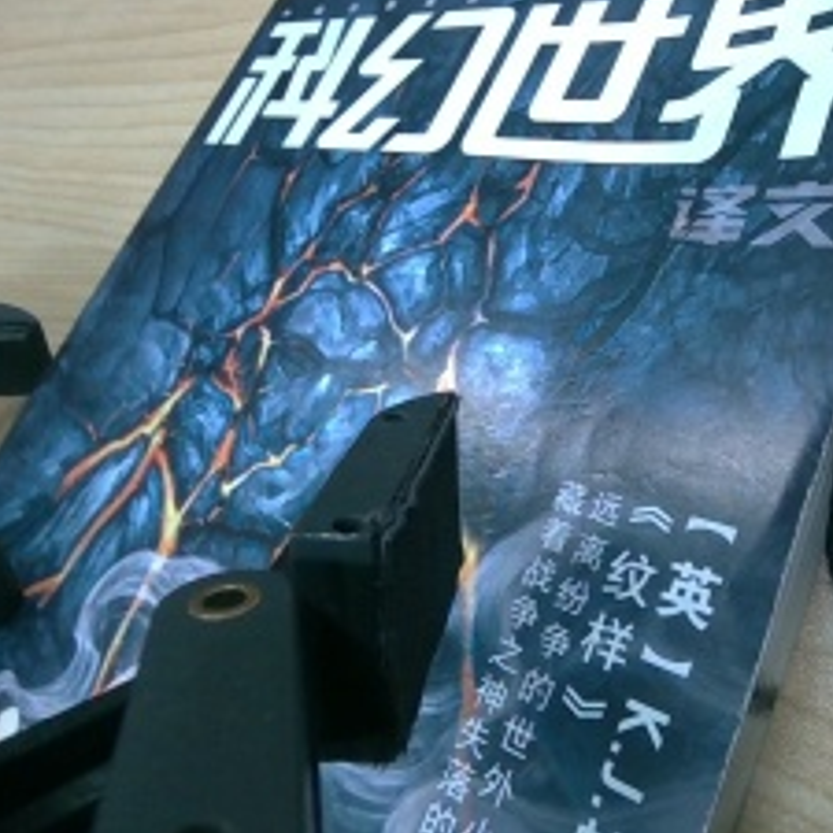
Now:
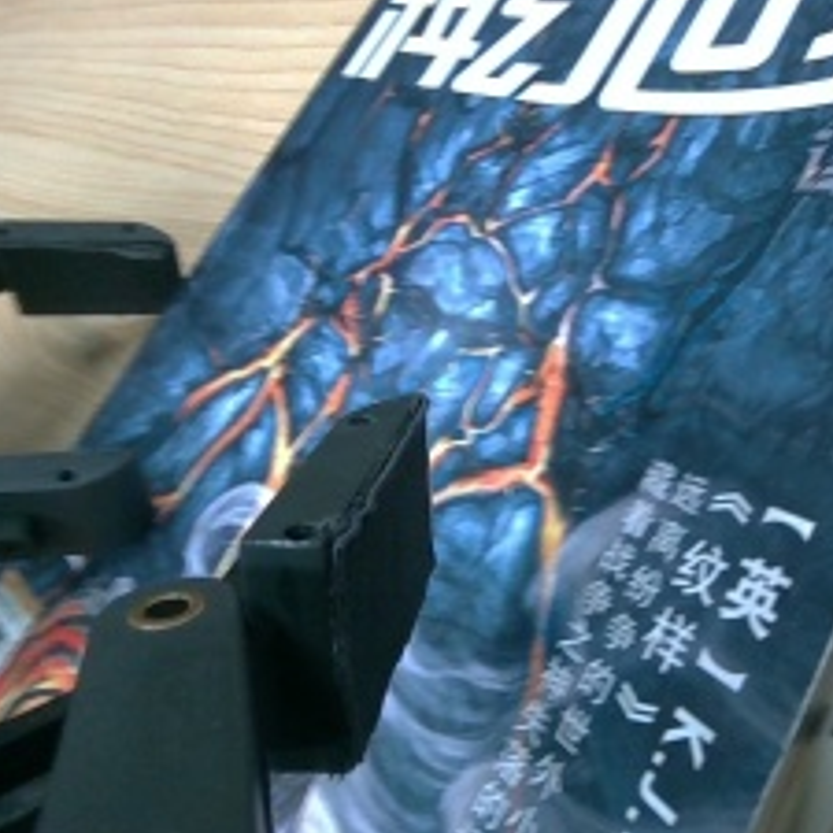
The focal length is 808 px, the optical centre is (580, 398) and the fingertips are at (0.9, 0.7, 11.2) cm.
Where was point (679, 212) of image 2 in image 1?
[554, 251]
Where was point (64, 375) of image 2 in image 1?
out of view
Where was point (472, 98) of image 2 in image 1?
[336, 153]
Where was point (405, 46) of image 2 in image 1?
[266, 110]
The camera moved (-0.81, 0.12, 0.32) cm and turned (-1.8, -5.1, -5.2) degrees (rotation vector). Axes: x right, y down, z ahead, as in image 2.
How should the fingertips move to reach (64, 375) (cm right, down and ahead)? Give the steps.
Match in image 1: out of view, so can't triangulate
Depth by eye ≈ 22.6 cm
Right of the camera ≈ -14.6 cm
Down from the camera ≈ -0.7 cm
From the fingertips = (right, down, depth) − fingertips = (-14.6, -0.7, 22.6) − (0.9, 0.7, 11.2) = (-15.5, -1.4, 11.4) cm
Between the fingers? no
